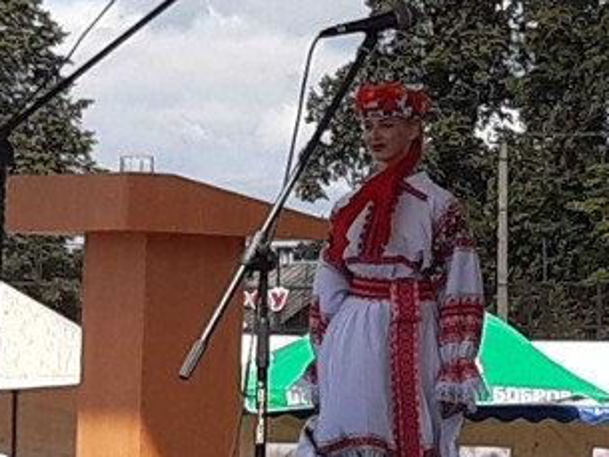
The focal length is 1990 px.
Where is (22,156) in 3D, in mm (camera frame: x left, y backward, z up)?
(5250, -37248, 1342)

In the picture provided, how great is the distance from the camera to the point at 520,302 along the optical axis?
131 feet

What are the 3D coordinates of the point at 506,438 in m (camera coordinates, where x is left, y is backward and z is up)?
(-2.26, -22.35, -2.35)

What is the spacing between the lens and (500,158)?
39703 millimetres

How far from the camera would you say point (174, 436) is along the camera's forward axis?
4280mm

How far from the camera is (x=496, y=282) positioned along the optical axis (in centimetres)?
3954

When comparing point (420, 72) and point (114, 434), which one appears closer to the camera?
point (114, 434)

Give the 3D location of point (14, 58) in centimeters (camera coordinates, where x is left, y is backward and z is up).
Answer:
(608, -4196, 357)

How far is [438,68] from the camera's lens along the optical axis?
43575mm

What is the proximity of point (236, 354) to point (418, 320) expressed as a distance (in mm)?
1458

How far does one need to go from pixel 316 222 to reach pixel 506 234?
33.5 m

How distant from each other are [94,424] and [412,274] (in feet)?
5.85

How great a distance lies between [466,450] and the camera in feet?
69.4

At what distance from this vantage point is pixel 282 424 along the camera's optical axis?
22017mm

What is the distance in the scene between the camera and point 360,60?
13.6 feet

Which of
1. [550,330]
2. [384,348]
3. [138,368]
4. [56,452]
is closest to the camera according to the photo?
[138,368]

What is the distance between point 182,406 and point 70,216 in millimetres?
474

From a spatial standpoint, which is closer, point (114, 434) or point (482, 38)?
point (114, 434)

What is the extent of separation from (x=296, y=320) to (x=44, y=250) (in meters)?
6.97

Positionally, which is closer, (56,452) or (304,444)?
(304,444)

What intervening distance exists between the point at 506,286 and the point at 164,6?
107 ft

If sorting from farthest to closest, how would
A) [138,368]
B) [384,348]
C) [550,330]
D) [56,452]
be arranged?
1. [550,330]
2. [56,452]
3. [384,348]
4. [138,368]

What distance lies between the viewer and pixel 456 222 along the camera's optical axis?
5883mm
